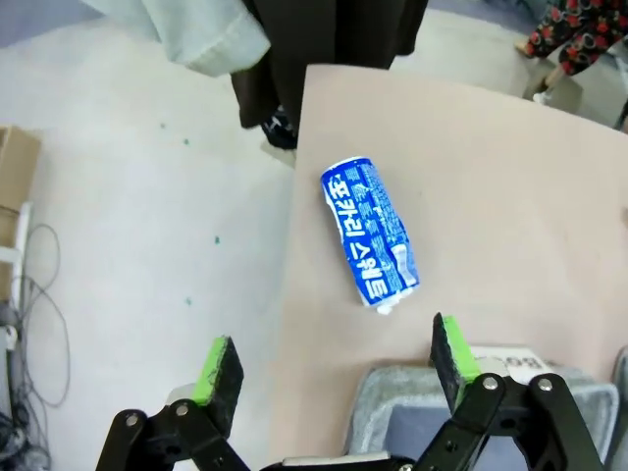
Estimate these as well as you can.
The distance between the camera and the blue can at pixel (372, 235) comes out to 11.8 inches.
Between the spot at pixel (78, 51) and the spot at pixel (211, 15), the one that comes first in depth is the spot at pixel (211, 15).
The spot at pixel (133, 196) is more remote from the camera than the spot at pixel (510, 163) by 35.1 inches.
The distance between the camera and the spot at pixel (191, 161) comes out to 49.4 inches.
The spot at pixel (56, 367) appears at a camera distance of 45.9 inches.
The camera is separated from the spot at pixel (22, 180) by 48.5 inches.
